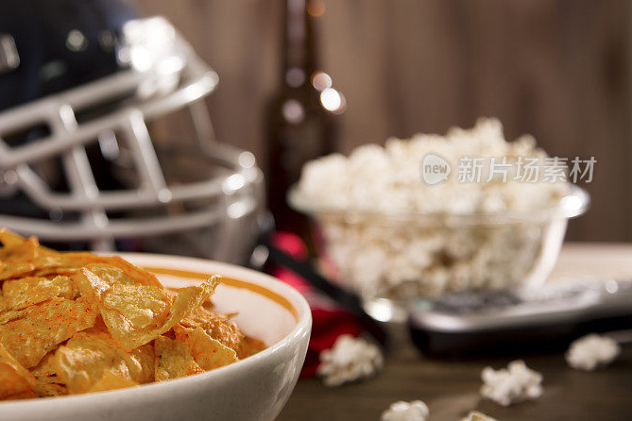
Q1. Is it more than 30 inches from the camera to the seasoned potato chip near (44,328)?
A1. Nope.

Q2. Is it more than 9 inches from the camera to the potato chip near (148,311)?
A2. Yep.

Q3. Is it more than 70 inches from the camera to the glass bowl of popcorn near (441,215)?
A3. Nope.

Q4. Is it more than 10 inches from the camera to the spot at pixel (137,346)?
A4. Yep.

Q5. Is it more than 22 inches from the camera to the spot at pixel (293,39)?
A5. Yep.

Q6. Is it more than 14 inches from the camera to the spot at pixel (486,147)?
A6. Yep.

